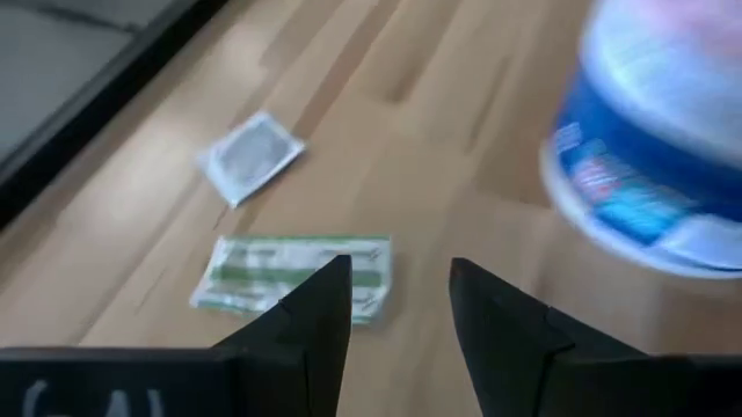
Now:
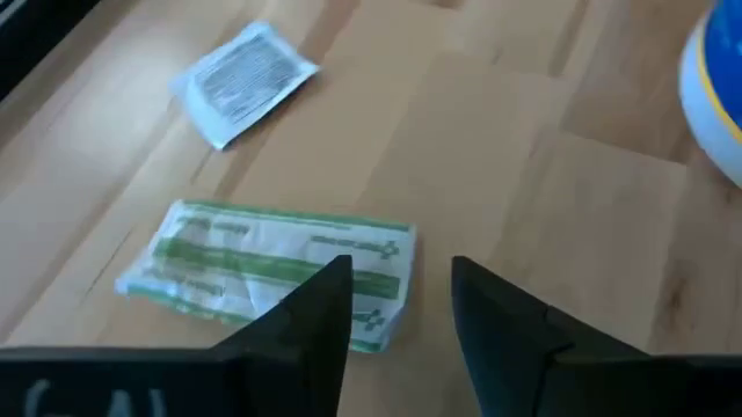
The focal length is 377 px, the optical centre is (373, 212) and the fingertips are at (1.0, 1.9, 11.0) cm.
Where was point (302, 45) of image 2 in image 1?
[293, 129]
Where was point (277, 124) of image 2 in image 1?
[278, 187]
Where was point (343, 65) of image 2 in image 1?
[323, 145]
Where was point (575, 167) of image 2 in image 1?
[479, 212]
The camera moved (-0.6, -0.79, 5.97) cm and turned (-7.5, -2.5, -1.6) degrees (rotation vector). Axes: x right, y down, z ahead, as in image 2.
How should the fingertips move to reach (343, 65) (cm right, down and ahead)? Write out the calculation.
In image 1: (323, 145)
Lens distortion: small
Without the rotation = (323, 145) rotated by (7.5, 2.5, 1.6) degrees = (341, 92)
Disparity in y = 92 - 65 = 27 px
Pixels from centre = 92 - 212 = -120 px
Depth = (focal length × move down - pixels from centre × move ahead) / disparity = (377 × (-0.79) - (-120) × 5.97) / 27 = (-297.83 - (-716.4)) / 27 = 418.57 / 27 = 15.5 cm
Right of the camera = (x - centre x) × depth / focal length = (343 - 373) × 15.5 / 377 = -1.2 cm
Down from the camera = (y - centre y) × depth / focal length = (65 - 212) × 15.5 / 377 = -6.0 cm
Offset = (right, down, depth) - fingertips = (-1.2, -6.0, 15.5) - (1.0, 1.9, 11.0) = (-2.2, -7.9, 4.5) cm
Would the fingertips close on that exact spot? no
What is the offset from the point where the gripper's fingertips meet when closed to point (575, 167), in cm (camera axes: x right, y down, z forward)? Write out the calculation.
In image 1: (479, 212)
Lens distortion: small
Without the rotation = (479, 212) rotated by (7.5, 2.5, 1.6) degrees = (499, 165)
Disparity in x = 499 - 575 = -76 px
Pixels from centre = 499 - 373 = 126 px
Depth = (focal length × move right - pixels from centre × move ahead) / disparity = (377 × (-0.6) - 126 × 5.97) / (-76) = (-226.2 - 752.22) / (-76) = -978.42 / (-76) = 12.9 cm
Right of the camera = (x - centre x) × depth / focal length = (575 - 373) × 12.9 / 377 = 6.9 cm
Down from the camera = (y - centre y) × depth / focal length = (167 - 212) × 12.9 / 377 = -1.5 cm
Offset = (right, down, depth) - fingertips = (6.9, -1.5, 12.9) - (1.0, 1.9, 11.0) = (5.9, -3.4, 1.9) cm
Would the fingertips close on that exact spot? no
